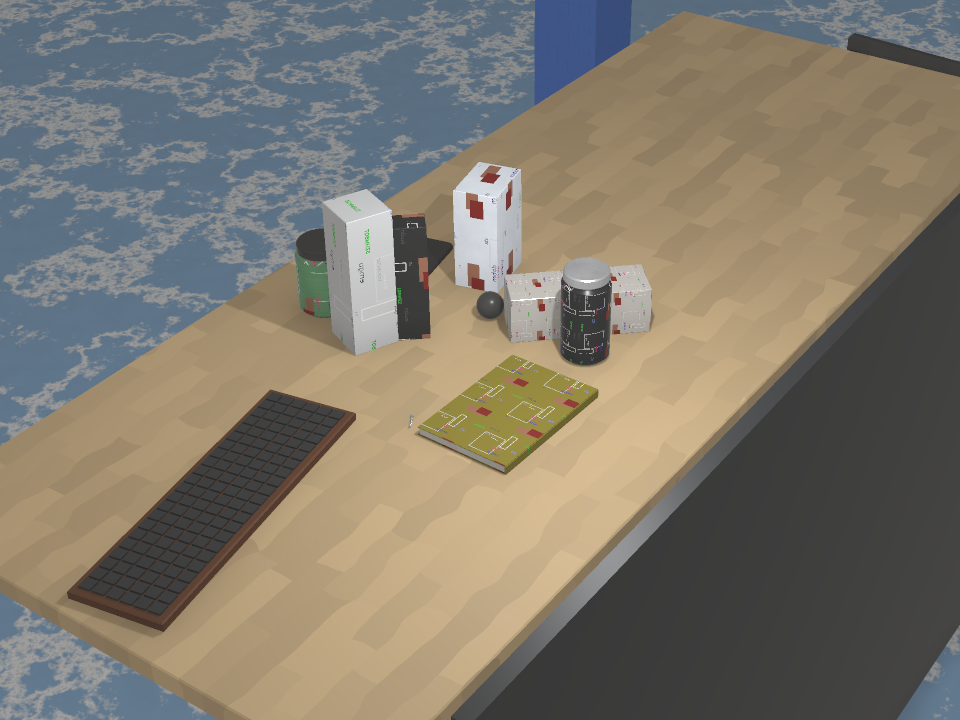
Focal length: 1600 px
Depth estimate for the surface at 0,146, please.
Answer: It's 4.84 metres away.
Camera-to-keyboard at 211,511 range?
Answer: Roughly 1.90 metres.
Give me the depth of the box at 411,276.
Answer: About 2.18 metres.
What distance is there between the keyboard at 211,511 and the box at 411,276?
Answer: Roughly 0.46 metres.
